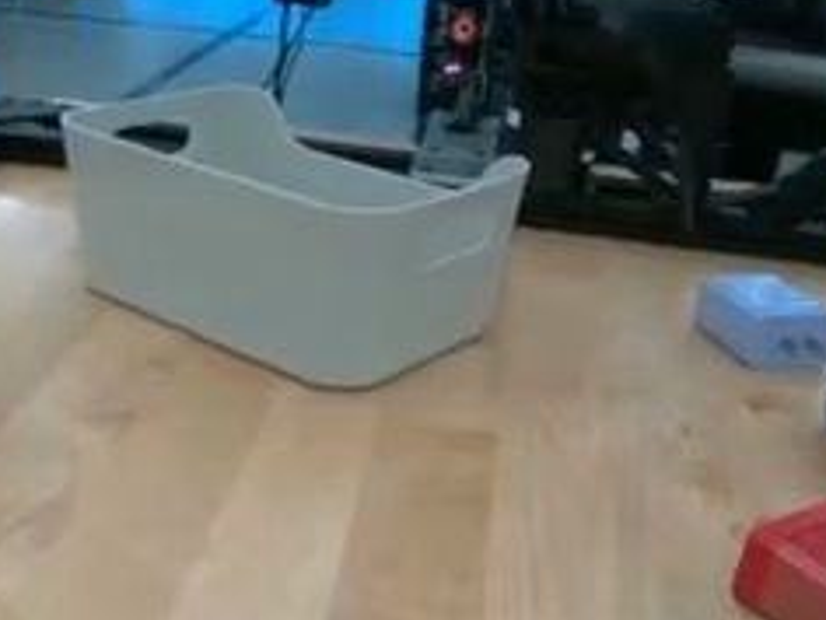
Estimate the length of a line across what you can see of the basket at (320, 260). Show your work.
True span ≈ 20.8 cm
Edge pixels: (76, 182), (499, 293)
Apparent span = sqrt((499 - 76)^2 + (293 - 182)^2) = 437 px
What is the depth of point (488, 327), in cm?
57.6
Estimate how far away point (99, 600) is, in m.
0.358
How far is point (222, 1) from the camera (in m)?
4.962
